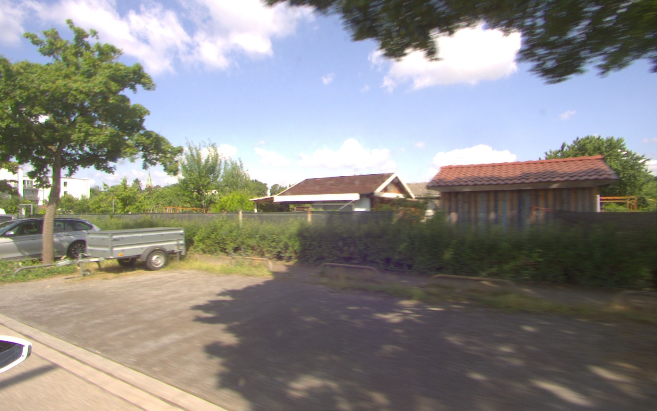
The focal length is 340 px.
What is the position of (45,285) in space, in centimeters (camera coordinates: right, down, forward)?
(-609, 152, 722)

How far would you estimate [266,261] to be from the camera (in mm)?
9127

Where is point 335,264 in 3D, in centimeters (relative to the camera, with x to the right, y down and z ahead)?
(21, 148, 980)

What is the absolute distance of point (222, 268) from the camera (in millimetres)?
8947

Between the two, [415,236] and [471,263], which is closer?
[471,263]

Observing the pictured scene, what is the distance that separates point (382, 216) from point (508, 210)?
12.4 ft

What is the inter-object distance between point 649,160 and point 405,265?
133ft

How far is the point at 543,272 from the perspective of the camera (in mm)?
7183

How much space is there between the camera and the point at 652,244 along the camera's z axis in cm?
663

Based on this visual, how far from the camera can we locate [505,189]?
378 inches

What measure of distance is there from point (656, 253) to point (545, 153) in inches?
1665

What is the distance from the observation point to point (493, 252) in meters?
7.59

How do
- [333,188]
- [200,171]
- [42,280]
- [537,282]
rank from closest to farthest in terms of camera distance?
[537,282] → [42,280] → [333,188] → [200,171]

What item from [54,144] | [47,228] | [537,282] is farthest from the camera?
[54,144]

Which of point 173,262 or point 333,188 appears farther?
point 333,188

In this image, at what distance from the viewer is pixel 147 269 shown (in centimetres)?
918

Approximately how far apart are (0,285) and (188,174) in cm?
1165

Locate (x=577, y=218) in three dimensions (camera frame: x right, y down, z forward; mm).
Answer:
(5521, 133, 7459)

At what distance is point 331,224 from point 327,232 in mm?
253

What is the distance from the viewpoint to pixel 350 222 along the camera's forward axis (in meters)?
10.3

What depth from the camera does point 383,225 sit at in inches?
366

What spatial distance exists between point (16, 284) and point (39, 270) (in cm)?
86

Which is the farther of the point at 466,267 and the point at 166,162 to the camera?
the point at 166,162
